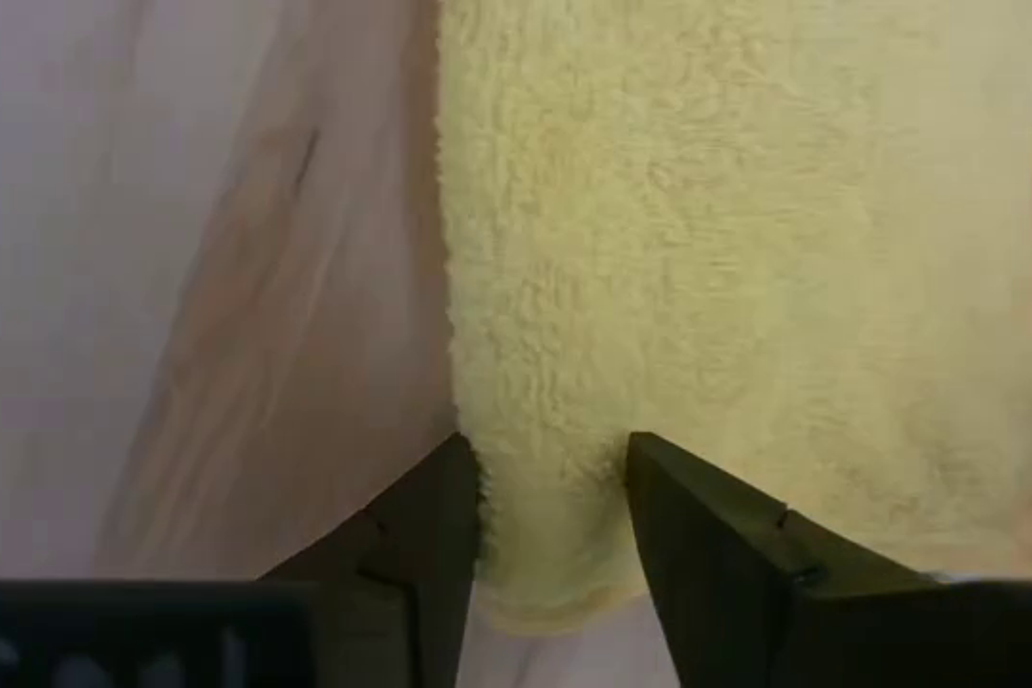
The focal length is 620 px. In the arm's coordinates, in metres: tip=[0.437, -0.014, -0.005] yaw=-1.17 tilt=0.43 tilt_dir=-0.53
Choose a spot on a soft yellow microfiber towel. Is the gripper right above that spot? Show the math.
Soft yellow microfiber towel: at (752, 279)
Where the gripper would land: (552, 451)
Gap right in the image: about 0.038 m
Gap up in the image: about 0.030 m
Image right, in the arm's axes = (cos(yaw), sin(yaw)) = (cos(-1.17), sin(-1.17)) = (0.390, -0.921)
Image up, in the arm's axes = (-sin(yaw), cos(yaw)) = (0.921, 0.390)
Move = gap right * image right + gap up * image up = 0.038 * (0.390, -0.921) + 0.030 * (0.921, 0.390) = (0.042, -0.023) m
Target = tip + move = (0.437, -0.014) + (0.042, -0.023) = (0.479, -0.037) m
Distance to move = sqrt(0.042^2 + (-0.023)^2) = 0.048 m
Lined up (within 0.02 m)? 0.048 >= 0.02, so no
